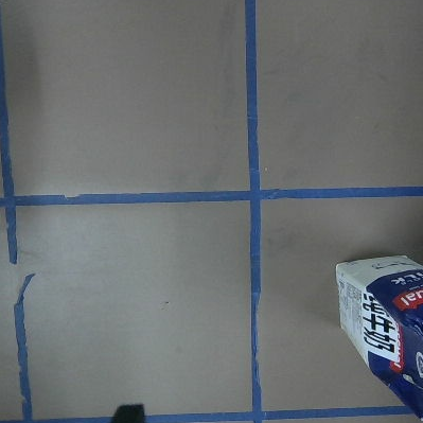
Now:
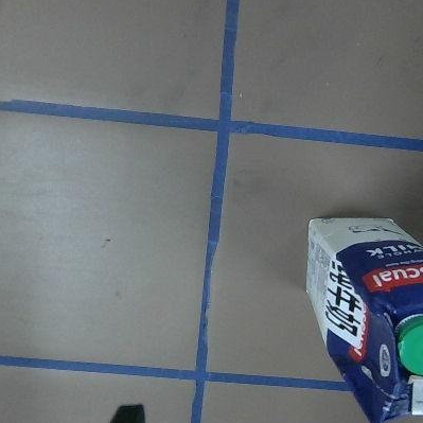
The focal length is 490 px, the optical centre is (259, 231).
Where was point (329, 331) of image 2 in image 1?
[369, 353]
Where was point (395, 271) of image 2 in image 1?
[418, 292]
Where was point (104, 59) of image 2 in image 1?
[153, 154]
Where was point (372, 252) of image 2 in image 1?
[396, 281]
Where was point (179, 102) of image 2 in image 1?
[217, 180]
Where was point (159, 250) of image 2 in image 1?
[210, 306]
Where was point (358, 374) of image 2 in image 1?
[401, 382]
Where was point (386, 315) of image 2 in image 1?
[416, 326]
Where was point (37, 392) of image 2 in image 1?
out of view
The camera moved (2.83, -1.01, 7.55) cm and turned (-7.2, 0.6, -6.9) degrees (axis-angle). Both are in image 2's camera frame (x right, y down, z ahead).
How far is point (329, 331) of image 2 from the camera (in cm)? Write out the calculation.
Same point in image 1: (369, 353)
Lens distortion: small
With the camera's turn undone = (369, 353) rotated by (7.2, -0.6, 6.9) degrees = (350, 301)
Parallax in y = 301 − 331 = -30 px
Pixels from centre = 301 − 231 = 70 px
Depth = (focal length × move down − pixels from centre × move ahead) / parallax = (490 × (-1.01) − 70 × 7.55) / (-30) = (-494.9 − 528.5) / (-30) = -1023.4 / (-30) = 34.1 cm
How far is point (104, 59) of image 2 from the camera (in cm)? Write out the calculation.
Same point in image 1: (153, 154)
Lens distortion: small
With the camera's turn undone = (153, 154) rotated by (7.2, -0.6, 6.9) degrees = (158, 76)
Parallax in x = 158 − 104 = 54 px
Pixels from centre = 158 − 259 = -101 px
Depth = (focal length × move right − pixels from centre × move ahead) / parallax = (490 × 2.83 − (-101) × 7.55) / 54 = (1386.7 − (-762.55)) / 54 = 2149.25 / 54 = 39.8 cm
